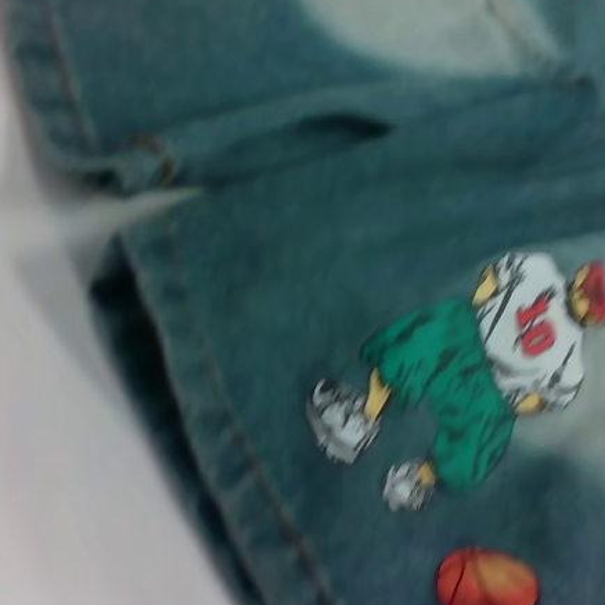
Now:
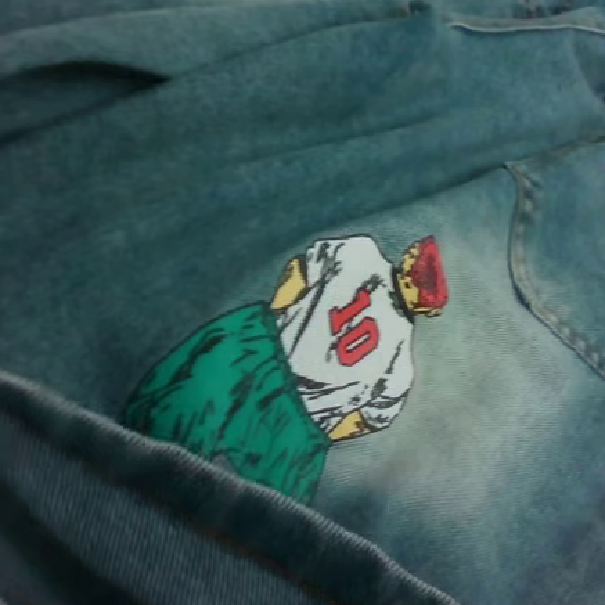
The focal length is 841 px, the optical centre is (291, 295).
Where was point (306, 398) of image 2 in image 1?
[498, 376]
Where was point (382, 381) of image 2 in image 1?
[558, 373]
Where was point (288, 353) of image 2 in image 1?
[484, 339]
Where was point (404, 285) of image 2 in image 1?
[576, 298]
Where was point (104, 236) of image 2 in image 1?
[349, 238]
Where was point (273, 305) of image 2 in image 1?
[474, 300]
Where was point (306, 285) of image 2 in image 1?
[498, 287]
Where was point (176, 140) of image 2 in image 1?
[397, 174]
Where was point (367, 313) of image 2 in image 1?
[546, 316]
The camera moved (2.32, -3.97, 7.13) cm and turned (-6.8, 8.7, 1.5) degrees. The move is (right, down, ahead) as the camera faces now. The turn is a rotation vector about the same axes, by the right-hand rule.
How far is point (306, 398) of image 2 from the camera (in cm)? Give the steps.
Same point in image 1: (498, 376)
Lens distortion: small
Corrected for the turn = (498, 376) rotated by (6.8, -8.7, -1.5) degrees = (366, 271)
Disparity in y = 271 − 398 = -127 px
Pixels from centre = 271 − 295 = -24 px
Depth = (focal length × move down − pixels from centre × move ahead) / disparity = (841 × (-3.97) − (-24) × 7.13) / (-127) = (-3338.77 − (-171.12)) / (-127) = -3167.65 / (-127) = 24.9 cm
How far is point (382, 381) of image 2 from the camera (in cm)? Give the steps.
Same point in image 1: (558, 373)
Lens distortion: small
Corrected for the turn = (558, 373) rotated by (6.8, -8.7, -1.5) degrees = (423, 267)
Disparity in y = 267 − 381 = -114 px
Pixels from centre = 267 − 295 = -28 px
Depth = (focal length × move down − pixels from centre × move ahead) / disparity = (841 × (-3.97) − (-28) × 7.13) / (-114) = (-3338.77 − (-199.64)) / (-114) = -3139.13 / (-114) = 27.5 cm
